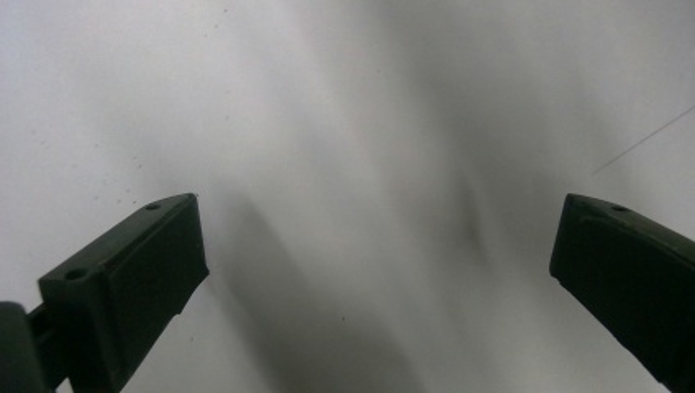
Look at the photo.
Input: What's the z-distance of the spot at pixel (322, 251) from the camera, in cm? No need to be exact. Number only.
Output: 11
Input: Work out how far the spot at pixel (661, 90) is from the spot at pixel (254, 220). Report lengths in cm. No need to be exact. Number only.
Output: 14
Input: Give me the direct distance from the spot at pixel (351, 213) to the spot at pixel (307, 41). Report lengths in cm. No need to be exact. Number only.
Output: 5
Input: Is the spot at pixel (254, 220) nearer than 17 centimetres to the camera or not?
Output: yep
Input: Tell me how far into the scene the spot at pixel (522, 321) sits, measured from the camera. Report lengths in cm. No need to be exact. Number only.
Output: 12
